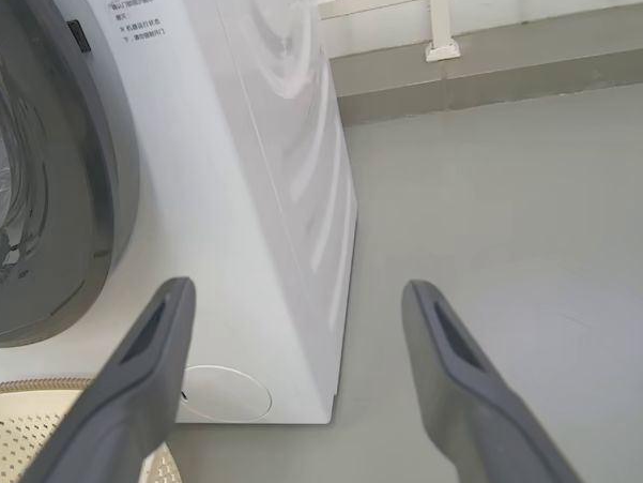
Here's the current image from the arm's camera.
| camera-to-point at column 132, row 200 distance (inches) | 14.6 |
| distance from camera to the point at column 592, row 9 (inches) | 37.3 |
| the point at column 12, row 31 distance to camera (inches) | 10.6 |
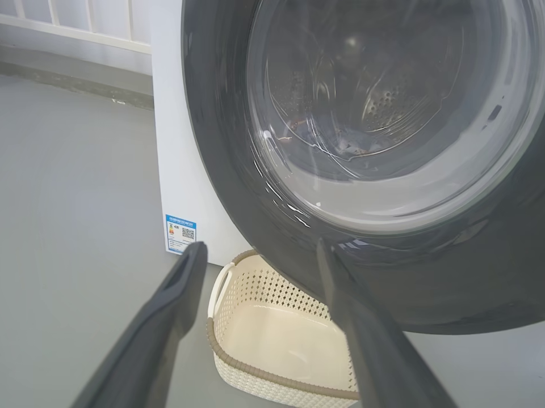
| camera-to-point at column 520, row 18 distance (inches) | 10.6 |
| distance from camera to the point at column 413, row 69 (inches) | 13.5 |
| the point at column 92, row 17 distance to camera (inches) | 40.2 |
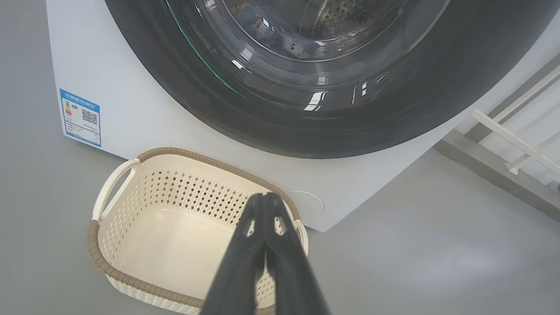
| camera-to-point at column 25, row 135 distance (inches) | 16.4 |
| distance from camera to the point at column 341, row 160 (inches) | 17.3 |
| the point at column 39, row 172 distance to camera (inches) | 15.6 |
